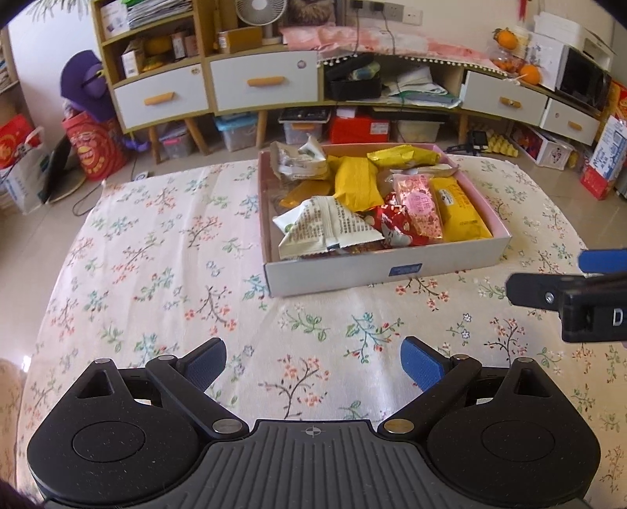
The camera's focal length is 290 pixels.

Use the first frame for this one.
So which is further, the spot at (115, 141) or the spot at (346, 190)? spot at (115, 141)
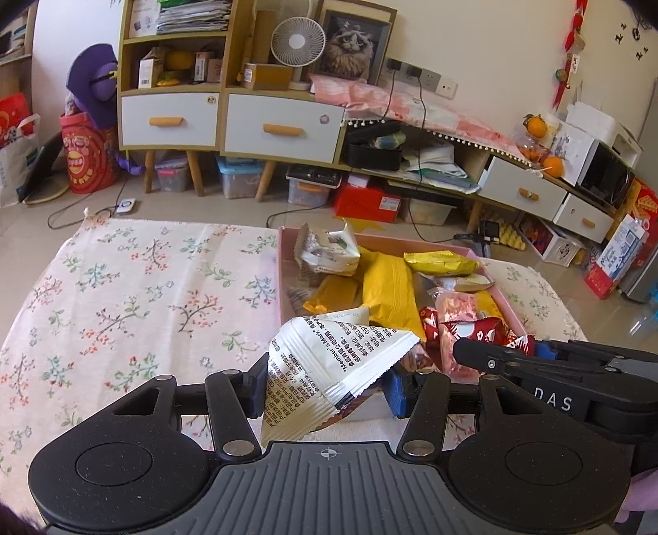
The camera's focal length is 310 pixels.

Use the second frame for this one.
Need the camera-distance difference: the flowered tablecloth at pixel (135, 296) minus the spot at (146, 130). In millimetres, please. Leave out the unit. -533
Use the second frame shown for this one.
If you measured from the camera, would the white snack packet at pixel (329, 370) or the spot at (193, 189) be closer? white snack packet at pixel (329, 370)
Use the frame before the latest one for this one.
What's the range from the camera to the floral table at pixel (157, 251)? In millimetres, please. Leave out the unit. 314
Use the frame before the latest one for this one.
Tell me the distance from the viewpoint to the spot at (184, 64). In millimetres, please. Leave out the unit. 746
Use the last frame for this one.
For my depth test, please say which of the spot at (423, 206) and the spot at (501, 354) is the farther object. spot at (423, 206)
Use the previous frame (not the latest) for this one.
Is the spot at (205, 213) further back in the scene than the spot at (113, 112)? no
